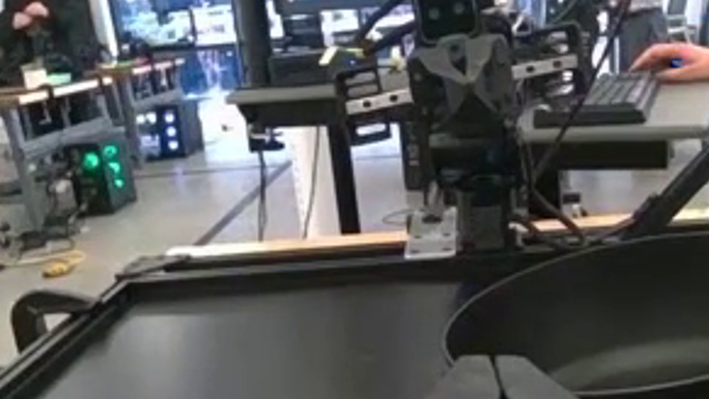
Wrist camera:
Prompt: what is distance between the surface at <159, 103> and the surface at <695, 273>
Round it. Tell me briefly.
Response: 18 feet

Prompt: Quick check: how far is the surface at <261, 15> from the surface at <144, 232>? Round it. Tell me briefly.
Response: Somewhere around 11 feet.

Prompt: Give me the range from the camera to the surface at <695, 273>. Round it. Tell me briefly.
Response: 1 foot.

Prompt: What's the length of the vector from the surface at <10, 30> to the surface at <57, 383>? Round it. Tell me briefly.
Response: roughly 15 feet

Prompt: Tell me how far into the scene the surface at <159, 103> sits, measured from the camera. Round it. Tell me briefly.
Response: Somewhere near 18 feet.

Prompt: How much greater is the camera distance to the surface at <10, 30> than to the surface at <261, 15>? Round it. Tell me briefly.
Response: Depth difference is 11 feet.

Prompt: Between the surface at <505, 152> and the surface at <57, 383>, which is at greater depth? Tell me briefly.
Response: The more distant is the surface at <505, 152>.

